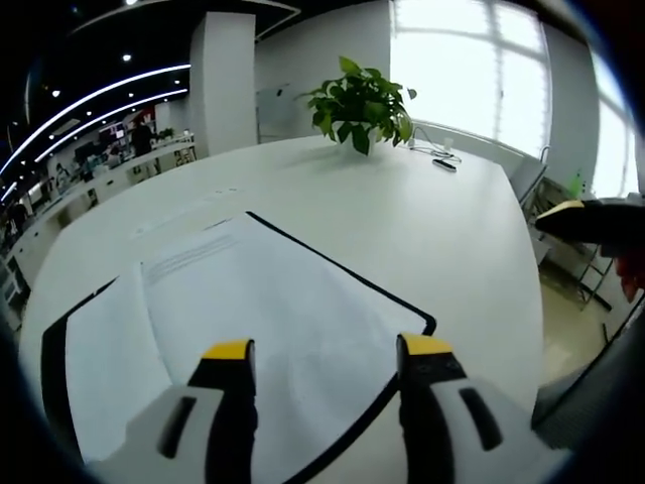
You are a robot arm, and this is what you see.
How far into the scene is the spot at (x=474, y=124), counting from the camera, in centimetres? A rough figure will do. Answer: 143
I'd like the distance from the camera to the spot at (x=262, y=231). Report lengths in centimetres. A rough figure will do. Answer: 27
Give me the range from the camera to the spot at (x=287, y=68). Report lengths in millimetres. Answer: 2392
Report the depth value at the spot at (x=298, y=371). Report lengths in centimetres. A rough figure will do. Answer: 12
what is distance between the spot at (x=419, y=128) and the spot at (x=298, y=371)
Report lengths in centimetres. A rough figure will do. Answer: 230
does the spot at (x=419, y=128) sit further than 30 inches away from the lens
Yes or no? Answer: Yes
